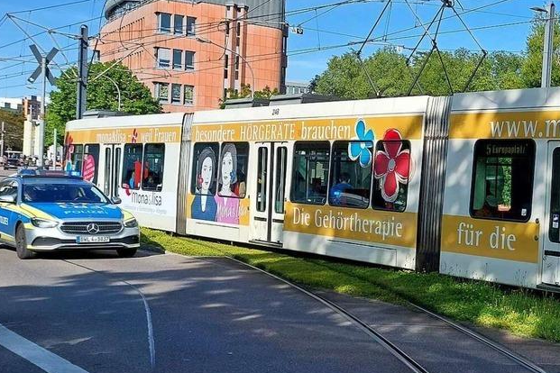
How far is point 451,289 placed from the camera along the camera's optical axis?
1107cm

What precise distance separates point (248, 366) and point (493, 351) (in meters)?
2.69

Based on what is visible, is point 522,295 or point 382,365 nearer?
point 382,365

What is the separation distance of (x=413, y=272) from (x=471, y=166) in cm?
213

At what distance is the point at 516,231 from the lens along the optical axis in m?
11.4

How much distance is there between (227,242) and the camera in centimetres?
1872

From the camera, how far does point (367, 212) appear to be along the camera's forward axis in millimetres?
13932

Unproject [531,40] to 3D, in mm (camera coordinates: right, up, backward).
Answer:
(11050, 6396, -33612)

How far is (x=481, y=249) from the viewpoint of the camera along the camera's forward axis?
11.9 meters

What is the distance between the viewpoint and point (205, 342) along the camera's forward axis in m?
7.74

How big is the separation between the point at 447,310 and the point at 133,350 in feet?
15.0

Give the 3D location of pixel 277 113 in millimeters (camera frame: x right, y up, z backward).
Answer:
(-58, 1554, -16396)

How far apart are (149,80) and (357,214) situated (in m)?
62.6

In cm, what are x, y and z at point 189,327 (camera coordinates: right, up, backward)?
(-100, -157, -850)

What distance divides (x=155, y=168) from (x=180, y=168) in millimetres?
1397

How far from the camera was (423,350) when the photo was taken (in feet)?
25.6

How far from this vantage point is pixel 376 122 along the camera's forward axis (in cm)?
1396

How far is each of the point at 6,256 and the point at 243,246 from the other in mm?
5634

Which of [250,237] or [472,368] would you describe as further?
[250,237]

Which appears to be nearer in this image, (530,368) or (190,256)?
(530,368)

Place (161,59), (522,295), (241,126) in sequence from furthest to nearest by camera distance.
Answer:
(161,59) → (241,126) → (522,295)

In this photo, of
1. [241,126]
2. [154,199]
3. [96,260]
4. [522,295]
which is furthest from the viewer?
[154,199]

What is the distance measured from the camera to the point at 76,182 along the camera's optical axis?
16154 mm
